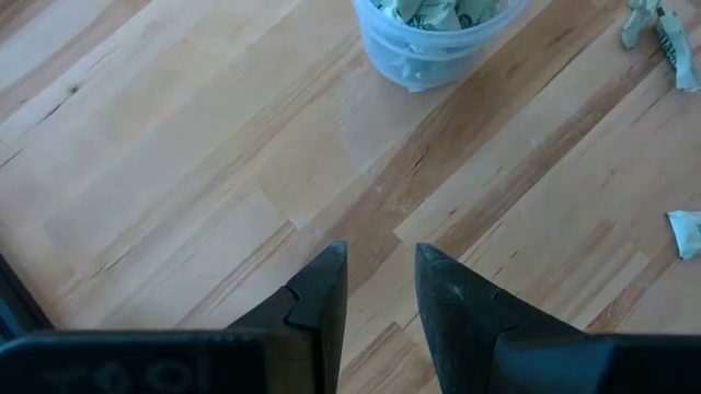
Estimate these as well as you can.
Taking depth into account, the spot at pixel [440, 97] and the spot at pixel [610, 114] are 122 mm apart.
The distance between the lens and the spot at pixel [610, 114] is 252 mm.
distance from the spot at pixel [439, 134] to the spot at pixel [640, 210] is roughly 146 mm
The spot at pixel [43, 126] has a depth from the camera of 270 mm.
